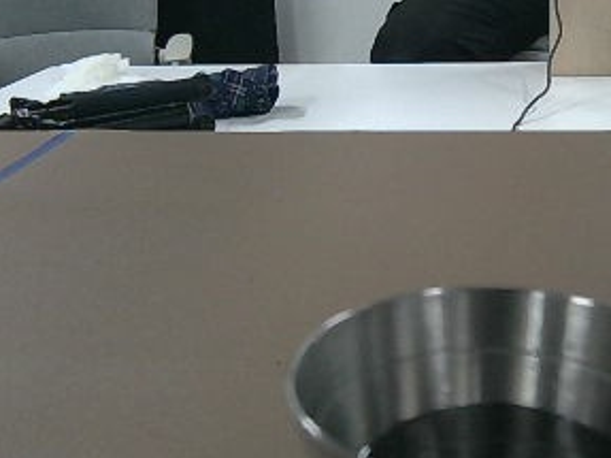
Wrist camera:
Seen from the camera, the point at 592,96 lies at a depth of 112cm.
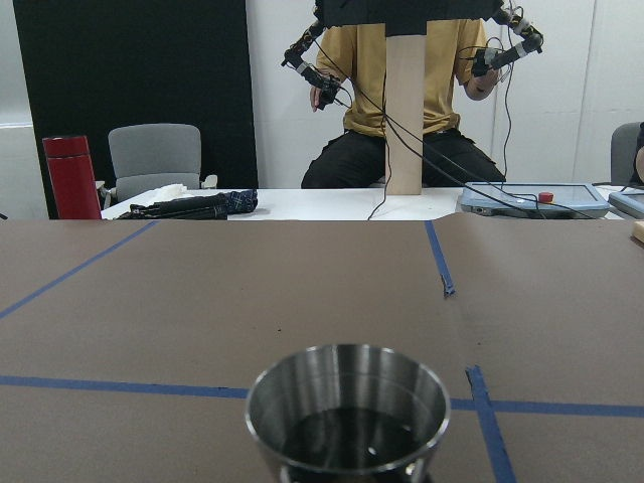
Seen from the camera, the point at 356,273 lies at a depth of 49cm.
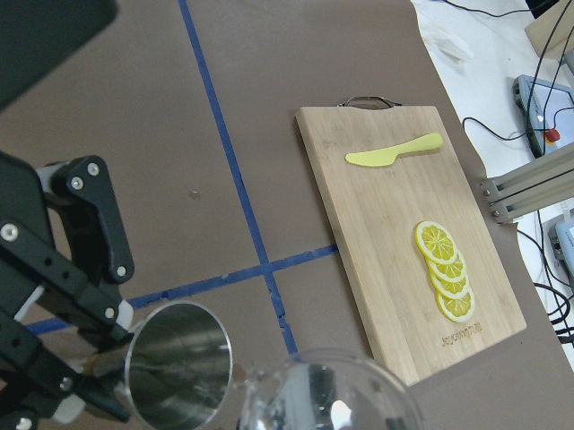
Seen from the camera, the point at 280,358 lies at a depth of 39cm.
